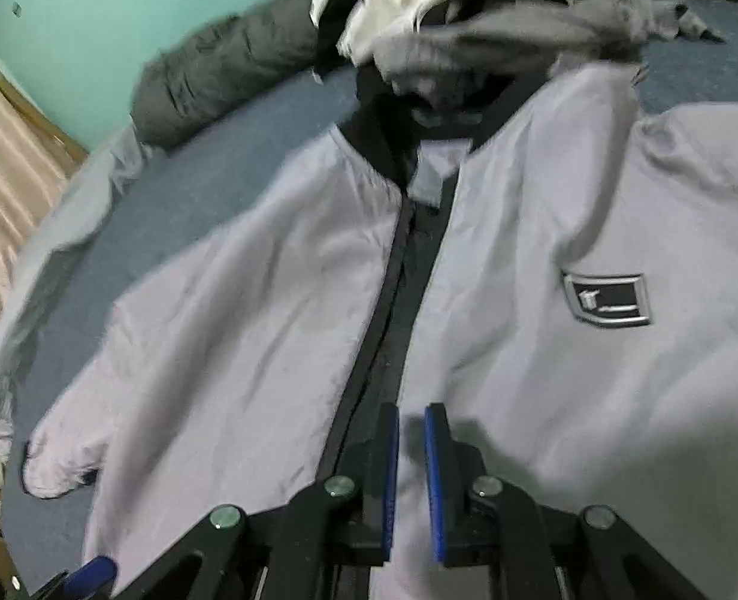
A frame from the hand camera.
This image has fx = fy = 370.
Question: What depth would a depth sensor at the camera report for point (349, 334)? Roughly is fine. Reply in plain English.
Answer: Point (349, 334) has a depth from the camera of 187 mm.

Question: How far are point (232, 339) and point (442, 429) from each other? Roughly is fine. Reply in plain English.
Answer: The direct distance between point (232, 339) and point (442, 429) works out to 152 mm.

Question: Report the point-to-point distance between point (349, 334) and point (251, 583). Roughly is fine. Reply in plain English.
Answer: The estimated distance from point (251, 583) to point (349, 334) is 135 mm.

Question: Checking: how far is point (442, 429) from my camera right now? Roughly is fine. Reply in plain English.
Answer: Point (442, 429) is at a depth of 104 mm.

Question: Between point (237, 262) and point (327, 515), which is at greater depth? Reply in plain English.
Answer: Of point (237, 262) and point (327, 515), the more remote from the camera is point (237, 262).

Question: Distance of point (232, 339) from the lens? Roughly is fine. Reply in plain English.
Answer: Point (232, 339) lies at roughly 213 mm from the camera.

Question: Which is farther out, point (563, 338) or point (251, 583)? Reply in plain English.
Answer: Comparing point (251, 583) and point (563, 338), the more distant object is point (563, 338).

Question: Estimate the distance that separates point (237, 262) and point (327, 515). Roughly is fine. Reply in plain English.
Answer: Taking depth into account, point (237, 262) and point (327, 515) are 170 mm apart.

